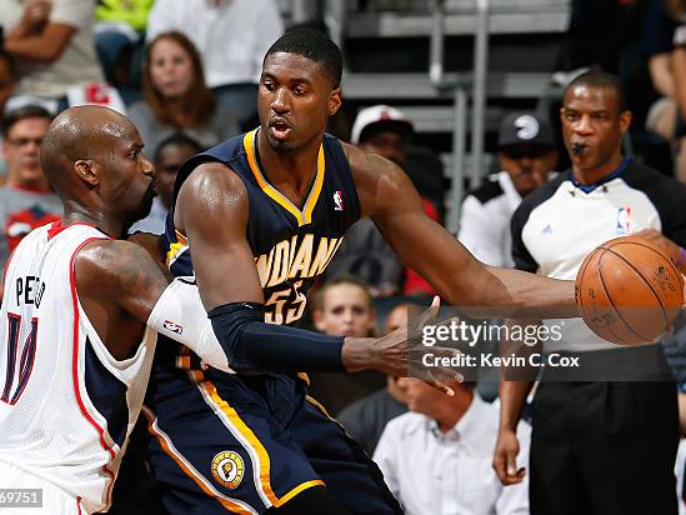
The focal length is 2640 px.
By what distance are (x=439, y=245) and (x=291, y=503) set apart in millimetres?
1536

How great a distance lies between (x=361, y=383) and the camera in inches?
545

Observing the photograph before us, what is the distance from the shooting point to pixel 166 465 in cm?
847

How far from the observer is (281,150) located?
8468 millimetres

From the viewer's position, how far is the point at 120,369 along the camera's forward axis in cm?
827

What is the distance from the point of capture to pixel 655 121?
17016mm

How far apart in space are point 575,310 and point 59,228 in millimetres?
1881

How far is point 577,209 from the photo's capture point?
34.8 feet

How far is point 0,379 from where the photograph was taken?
27.8 feet

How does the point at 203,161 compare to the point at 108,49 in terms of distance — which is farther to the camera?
the point at 108,49

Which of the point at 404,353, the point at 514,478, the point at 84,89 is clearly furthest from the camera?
the point at 84,89

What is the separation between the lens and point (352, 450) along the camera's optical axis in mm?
8838

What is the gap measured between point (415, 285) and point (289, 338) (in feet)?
23.8

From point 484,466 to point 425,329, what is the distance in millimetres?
4185

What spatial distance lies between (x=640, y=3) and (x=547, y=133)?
4101 millimetres

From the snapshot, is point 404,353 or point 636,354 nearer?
point 404,353

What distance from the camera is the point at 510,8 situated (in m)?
18.3

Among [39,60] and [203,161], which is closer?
[203,161]

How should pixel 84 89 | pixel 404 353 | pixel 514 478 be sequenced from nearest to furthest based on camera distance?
pixel 404 353
pixel 514 478
pixel 84 89

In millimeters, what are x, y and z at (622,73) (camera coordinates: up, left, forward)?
(1215, -1844, 17416)

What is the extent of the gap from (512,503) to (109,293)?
3691mm

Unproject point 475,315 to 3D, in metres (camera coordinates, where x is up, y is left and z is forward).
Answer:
(-0.20, -0.46, 9.24)

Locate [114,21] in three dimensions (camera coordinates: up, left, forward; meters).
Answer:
(1.70, 1.65, 19.06)
